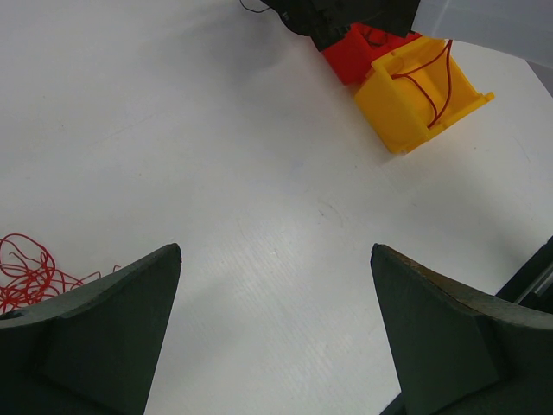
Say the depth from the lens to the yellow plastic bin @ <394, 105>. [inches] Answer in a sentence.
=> The distance between the camera and the yellow plastic bin @ <394, 105> comes out to 16.5 inches.
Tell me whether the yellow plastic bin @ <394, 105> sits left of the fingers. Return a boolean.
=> False
